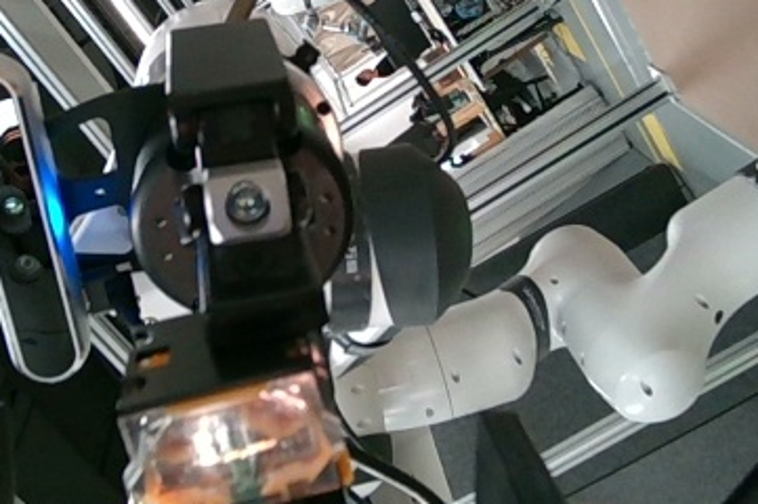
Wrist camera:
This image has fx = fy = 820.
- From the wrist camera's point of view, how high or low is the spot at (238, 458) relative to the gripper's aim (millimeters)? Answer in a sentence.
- In tool coordinates, the vertical delta from the gripper's pointing axis to the spot at (238, 458) is 34 mm down.
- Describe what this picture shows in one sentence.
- A close-up of black robot hardware with a clear-covered orange part at the bottom, with a white jointed robot arm and metal framing behind it in a workshop or lab.
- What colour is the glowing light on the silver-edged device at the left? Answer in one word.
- Blue
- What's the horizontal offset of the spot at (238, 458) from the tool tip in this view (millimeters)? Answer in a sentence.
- With respect to the gripper tips, the lateral displacement of the spot at (238, 458) is 7 mm left.
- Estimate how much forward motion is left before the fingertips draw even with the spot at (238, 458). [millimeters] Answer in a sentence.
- Moving straight along its axis, the tool tip reaches the level of the spot at (238, 458) after 53 mm.
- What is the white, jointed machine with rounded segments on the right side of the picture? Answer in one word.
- Robot
